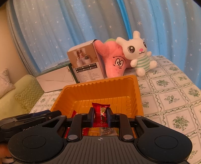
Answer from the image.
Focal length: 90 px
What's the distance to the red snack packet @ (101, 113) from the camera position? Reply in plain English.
0.134 metres.

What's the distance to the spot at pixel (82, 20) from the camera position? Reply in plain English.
0.557 metres.

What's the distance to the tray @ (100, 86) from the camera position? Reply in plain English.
0.316 metres.

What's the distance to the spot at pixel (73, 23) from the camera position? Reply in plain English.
0.625 metres.

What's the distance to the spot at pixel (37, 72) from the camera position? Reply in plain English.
1.180 metres.

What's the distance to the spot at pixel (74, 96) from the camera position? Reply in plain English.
0.365 metres.

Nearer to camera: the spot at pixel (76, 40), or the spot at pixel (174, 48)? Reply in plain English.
I'd say the spot at pixel (174, 48).

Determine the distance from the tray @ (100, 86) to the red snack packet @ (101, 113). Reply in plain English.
My estimate is 0.187 metres.

